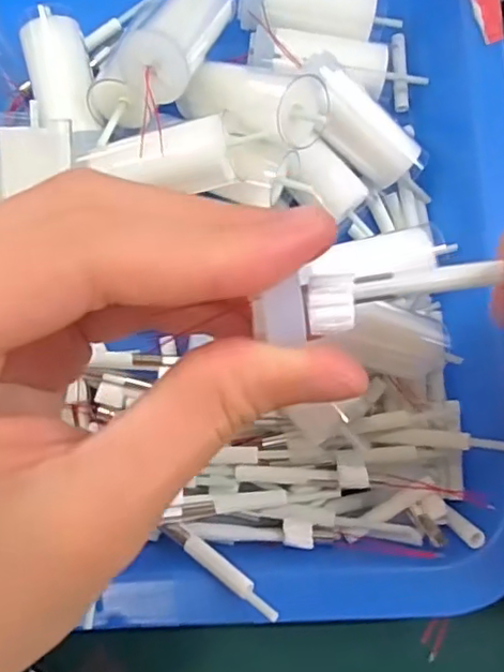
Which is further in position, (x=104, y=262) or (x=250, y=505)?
(x=250, y=505)

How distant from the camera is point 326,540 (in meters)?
0.19

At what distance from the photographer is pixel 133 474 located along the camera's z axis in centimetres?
11.0

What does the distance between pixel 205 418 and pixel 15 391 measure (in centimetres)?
4.5

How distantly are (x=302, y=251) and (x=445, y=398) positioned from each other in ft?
0.39

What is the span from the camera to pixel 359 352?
0.19 meters

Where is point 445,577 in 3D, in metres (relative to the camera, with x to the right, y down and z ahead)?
(0.055, 0.068, 0.182)

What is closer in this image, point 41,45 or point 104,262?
point 104,262

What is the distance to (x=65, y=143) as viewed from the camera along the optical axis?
17.9 centimetres

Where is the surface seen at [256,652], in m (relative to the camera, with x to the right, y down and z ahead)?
(0.001, 0.098, 0.202)

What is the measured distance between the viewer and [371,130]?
205mm

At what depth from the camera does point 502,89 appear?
0.21 metres

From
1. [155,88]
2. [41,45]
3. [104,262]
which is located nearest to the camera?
[104,262]

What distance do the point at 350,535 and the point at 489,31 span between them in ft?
0.56

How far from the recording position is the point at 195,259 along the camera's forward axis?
0.327 feet

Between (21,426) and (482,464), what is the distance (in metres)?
0.14

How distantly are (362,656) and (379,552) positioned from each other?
4.0 cm

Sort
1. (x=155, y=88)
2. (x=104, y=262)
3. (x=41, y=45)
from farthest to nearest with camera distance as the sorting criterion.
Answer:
(x=41, y=45), (x=155, y=88), (x=104, y=262)

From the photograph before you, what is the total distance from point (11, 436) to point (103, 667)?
0.262 feet

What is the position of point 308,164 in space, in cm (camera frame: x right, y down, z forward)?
(1.8, -5.6, 20.4)

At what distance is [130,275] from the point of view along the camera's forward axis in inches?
3.81

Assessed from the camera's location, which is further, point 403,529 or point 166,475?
point 403,529

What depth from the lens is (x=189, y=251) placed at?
9.9 centimetres
